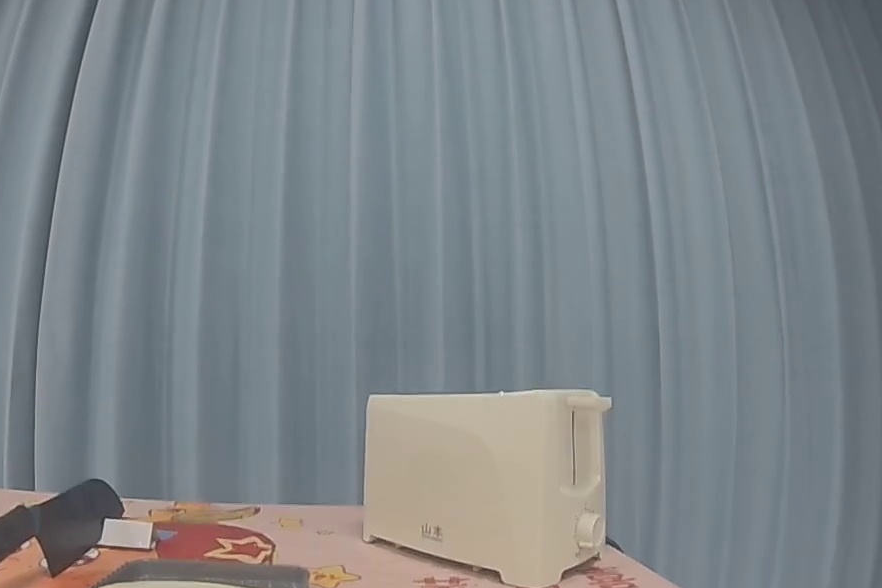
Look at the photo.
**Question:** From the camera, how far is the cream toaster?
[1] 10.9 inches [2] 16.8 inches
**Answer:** 2

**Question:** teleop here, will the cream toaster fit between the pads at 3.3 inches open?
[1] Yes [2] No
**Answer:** 2

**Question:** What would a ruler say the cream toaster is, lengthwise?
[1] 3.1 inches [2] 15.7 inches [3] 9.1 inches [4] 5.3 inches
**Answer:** 3

